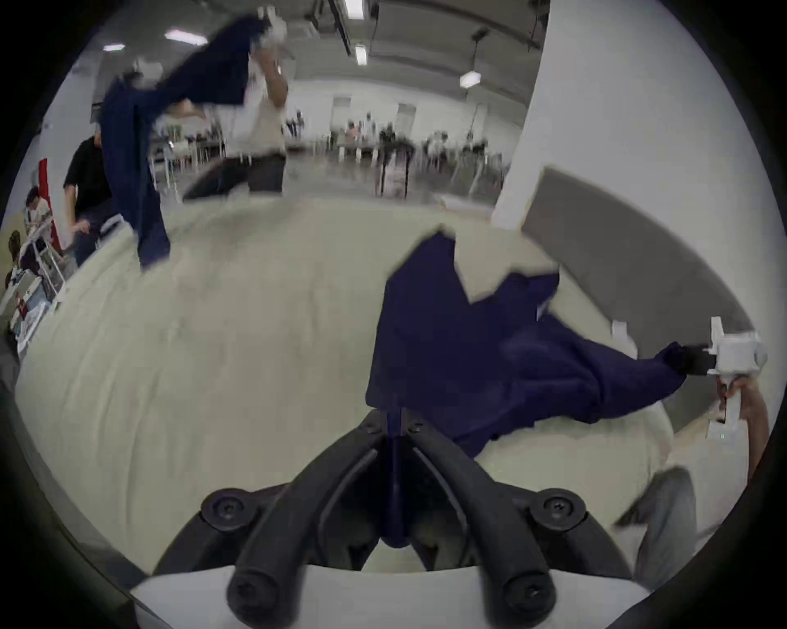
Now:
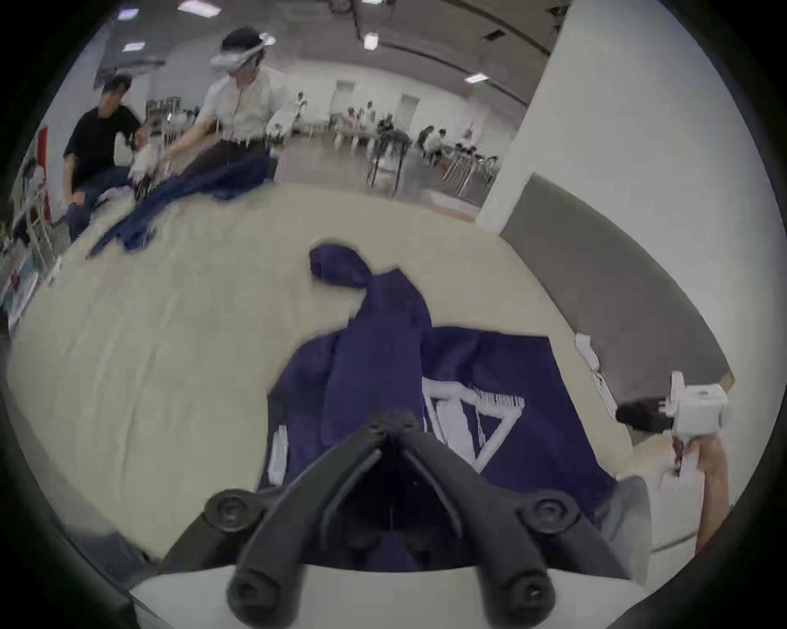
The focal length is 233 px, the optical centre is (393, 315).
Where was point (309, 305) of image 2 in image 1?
[328, 316]
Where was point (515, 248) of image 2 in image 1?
[538, 242]
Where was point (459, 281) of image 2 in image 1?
[486, 279]
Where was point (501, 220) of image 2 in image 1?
[519, 216]
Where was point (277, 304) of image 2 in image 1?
[293, 317]
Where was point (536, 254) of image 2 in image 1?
[558, 245]
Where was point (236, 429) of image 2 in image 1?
[253, 460]
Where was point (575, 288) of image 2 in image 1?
[603, 276]
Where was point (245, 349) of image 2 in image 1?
[260, 369]
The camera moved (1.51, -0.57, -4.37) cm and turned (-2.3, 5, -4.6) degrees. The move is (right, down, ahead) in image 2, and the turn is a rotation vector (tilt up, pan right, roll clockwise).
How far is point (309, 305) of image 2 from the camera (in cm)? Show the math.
Same point in image 1: (328, 316)
Lens distortion: small
With the camera's turn undone = (328, 316) rotated by (2.3, -5, 4.6) degrees = (306, 300)
Shift in y = 300 - 305 = -5 px, too small to triangulate
Depth ≈ 43.2 cm
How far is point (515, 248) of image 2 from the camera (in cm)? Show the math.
Same point in image 1: (538, 242)
Lens distortion: too large to triangulate
Depth ≈ 103.5 cm
